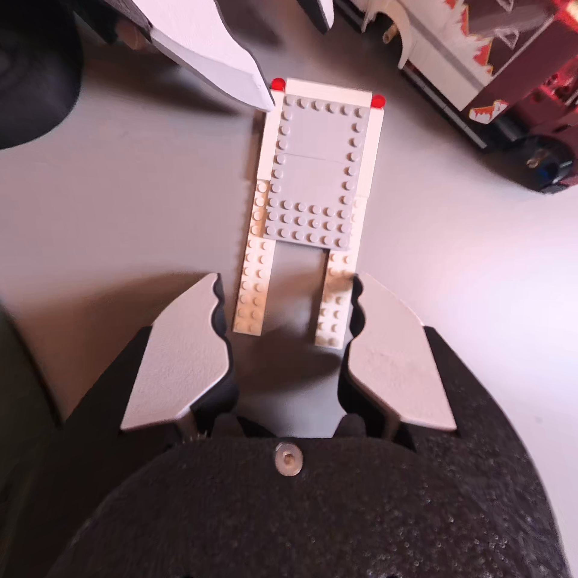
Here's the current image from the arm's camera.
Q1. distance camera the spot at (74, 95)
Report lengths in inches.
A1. 5.4 in

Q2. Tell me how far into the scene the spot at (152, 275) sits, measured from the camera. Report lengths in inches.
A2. 5.7 in

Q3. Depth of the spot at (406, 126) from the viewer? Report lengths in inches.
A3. 5.6 in

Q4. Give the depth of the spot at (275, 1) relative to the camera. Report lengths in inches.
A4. 5.4 in

